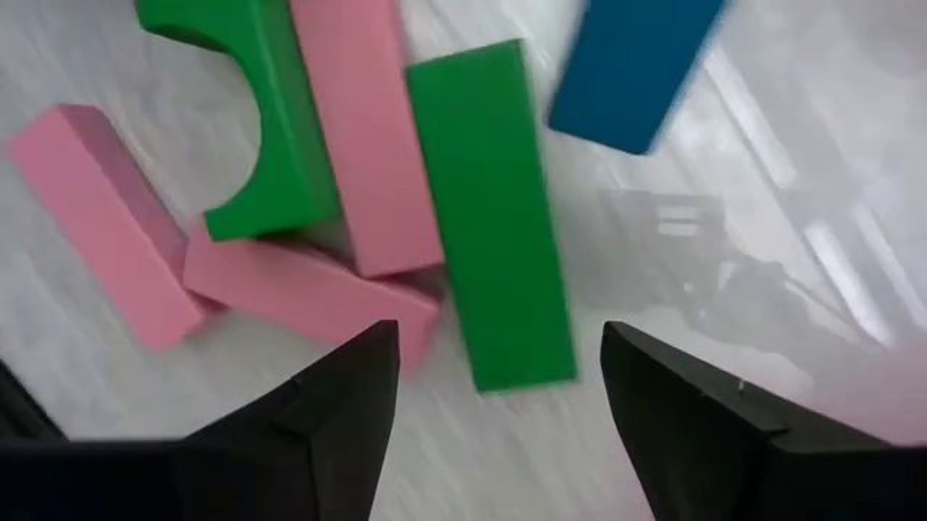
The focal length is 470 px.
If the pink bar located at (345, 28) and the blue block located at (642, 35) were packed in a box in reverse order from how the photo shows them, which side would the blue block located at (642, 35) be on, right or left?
Left
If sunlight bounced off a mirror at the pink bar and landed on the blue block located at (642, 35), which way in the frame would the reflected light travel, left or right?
Right
